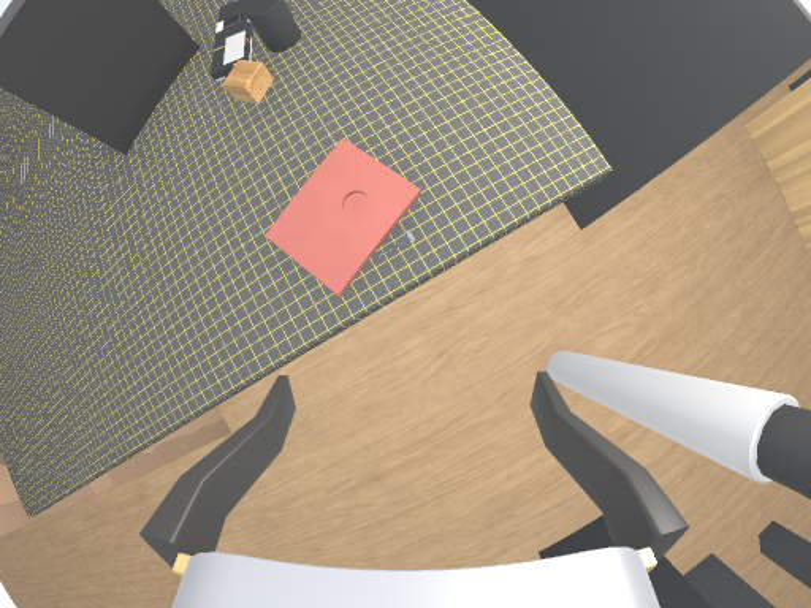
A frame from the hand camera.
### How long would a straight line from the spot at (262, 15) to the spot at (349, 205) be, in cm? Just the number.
20.0

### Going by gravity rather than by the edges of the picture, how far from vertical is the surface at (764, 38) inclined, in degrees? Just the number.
0

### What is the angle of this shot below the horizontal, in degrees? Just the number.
84

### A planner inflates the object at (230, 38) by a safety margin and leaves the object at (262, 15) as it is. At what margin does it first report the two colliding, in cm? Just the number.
1.8

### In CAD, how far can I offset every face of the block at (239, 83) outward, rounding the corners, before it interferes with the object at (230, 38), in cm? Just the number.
1.0

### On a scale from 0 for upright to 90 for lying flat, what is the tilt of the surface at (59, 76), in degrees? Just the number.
0

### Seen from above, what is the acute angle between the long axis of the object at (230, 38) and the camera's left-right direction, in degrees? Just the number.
81

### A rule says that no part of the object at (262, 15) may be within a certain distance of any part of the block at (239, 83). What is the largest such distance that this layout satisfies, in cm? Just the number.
3.2

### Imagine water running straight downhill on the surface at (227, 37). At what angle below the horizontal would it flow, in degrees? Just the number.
0

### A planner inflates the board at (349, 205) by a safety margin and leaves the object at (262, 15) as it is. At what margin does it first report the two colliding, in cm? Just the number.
13.7

